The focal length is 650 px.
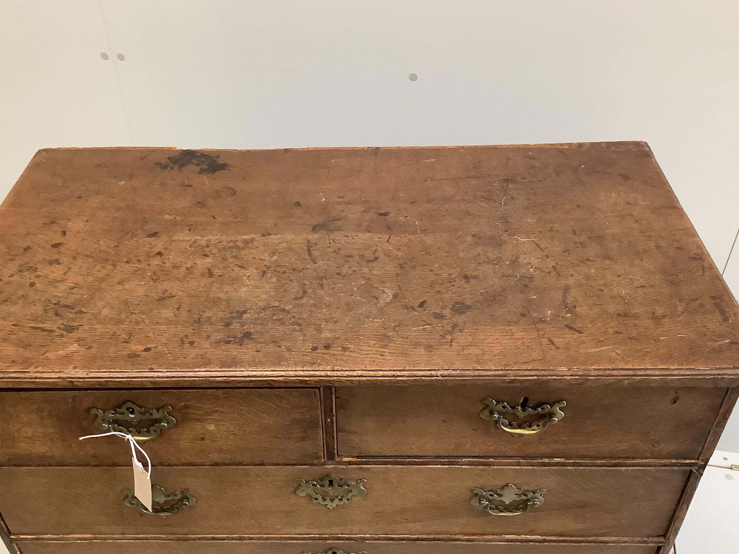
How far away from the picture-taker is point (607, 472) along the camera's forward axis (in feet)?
3.50

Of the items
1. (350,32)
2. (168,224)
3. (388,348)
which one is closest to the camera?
(388,348)

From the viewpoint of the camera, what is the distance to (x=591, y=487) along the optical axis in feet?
3.57

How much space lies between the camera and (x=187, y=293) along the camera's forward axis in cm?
103

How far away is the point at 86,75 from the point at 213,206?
55 centimetres

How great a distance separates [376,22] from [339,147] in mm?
279

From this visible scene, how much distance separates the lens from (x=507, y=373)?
3.00ft

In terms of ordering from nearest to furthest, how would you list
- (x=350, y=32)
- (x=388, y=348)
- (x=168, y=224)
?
1. (x=388, y=348)
2. (x=168, y=224)
3. (x=350, y=32)

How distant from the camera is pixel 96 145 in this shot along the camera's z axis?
5.18 feet

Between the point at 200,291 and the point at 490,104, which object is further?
the point at 490,104

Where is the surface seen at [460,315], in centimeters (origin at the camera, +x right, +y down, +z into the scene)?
(14, 6, 100)

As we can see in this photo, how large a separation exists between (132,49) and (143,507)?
96 centimetres

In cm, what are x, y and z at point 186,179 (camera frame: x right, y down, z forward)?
(-35, -19, 126)

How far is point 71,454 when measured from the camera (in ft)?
3.39

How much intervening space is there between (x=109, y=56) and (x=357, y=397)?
0.99 metres

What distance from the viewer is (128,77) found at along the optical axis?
1.46 meters

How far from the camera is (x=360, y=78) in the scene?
1.44 meters

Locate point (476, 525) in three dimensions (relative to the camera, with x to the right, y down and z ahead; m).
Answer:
(0.19, 0.44, 1.15)

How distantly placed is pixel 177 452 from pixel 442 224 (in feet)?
1.93

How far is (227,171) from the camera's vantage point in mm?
1279

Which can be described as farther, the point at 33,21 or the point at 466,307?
the point at 33,21

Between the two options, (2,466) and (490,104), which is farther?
(490,104)

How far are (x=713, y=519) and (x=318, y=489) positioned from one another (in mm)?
1185
